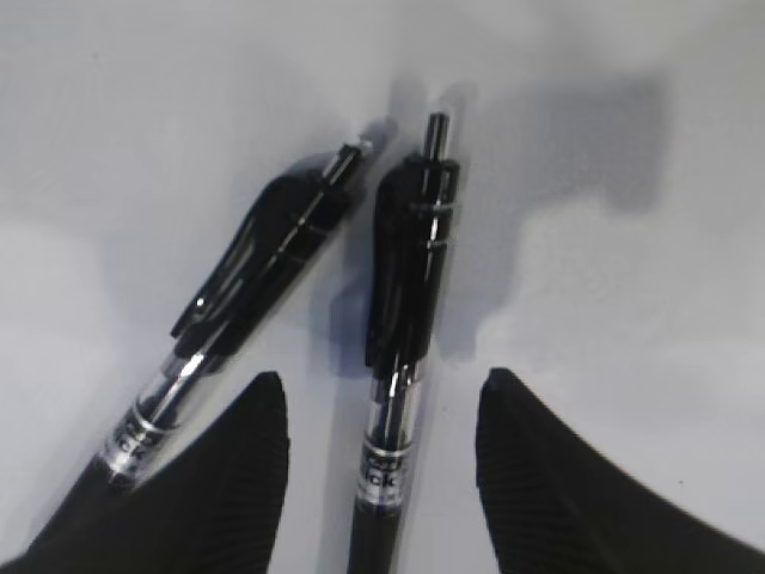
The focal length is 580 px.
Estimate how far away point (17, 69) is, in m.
0.113
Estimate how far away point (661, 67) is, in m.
0.116
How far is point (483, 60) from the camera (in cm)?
11.5
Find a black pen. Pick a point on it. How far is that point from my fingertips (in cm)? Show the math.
Where the fingertips would meet: pixel (379, 387), depth ~ 12.1 cm
Black pen: pixel (299, 209), depth ~ 11.6 cm
Forward = object depth - fingertip depth = 11.6 - 12.1 = -0.5 cm
Right of the fingertips ~ -1.6 cm
Down from the fingertips ~ -3.6 cm
Distance = sqrt(forward**2 + right**2 + down**2) = sqrt((-0.5)**2 + (-1.6)**2 + (-3.6)**2) = 4.0 cm
